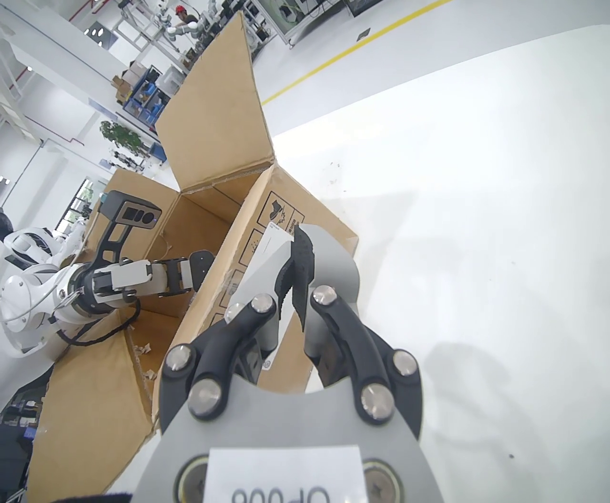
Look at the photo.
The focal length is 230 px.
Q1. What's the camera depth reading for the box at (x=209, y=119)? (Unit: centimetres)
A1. Approximately 25.1 centimetres.

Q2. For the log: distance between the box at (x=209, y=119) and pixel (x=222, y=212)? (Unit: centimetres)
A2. Best guess: 20.3 centimetres.

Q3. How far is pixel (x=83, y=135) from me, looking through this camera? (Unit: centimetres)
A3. I'd say 564.3 centimetres.

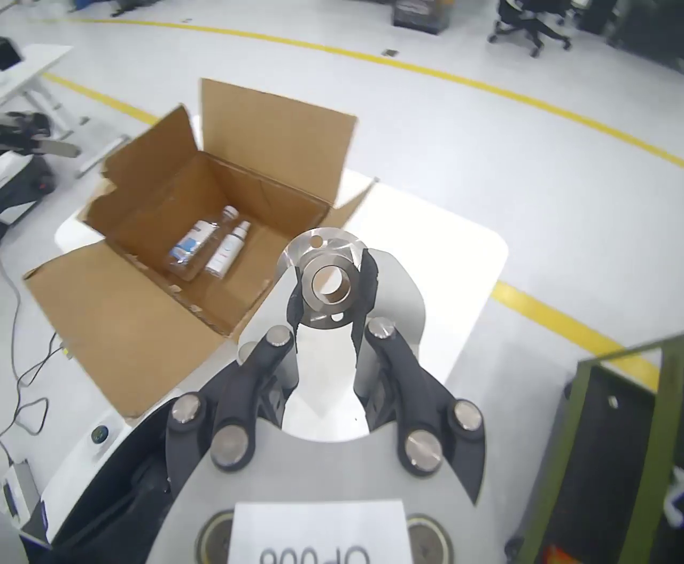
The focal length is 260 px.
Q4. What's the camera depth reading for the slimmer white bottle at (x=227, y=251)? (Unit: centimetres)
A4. Approximately 51.9 centimetres.

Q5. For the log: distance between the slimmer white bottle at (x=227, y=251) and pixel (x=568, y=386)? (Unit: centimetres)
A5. Best guess: 121.6 centimetres.

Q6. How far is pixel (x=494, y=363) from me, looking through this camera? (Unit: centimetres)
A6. I'd say 95.8 centimetres.

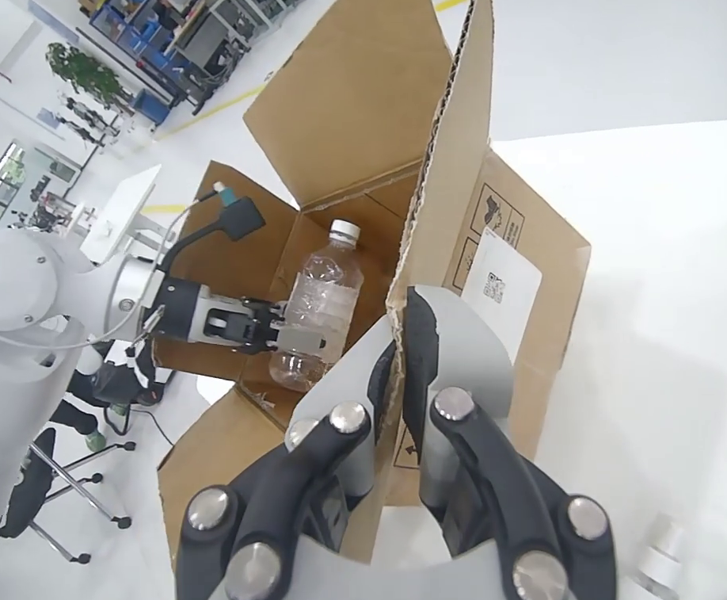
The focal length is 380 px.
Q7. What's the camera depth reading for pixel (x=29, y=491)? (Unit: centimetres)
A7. Approximately 176.2 centimetres.

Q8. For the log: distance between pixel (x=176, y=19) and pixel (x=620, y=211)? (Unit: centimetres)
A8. Best guess: 616.8 centimetres.

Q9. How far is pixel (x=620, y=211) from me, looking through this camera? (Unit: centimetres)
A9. I'd say 39.3 centimetres.

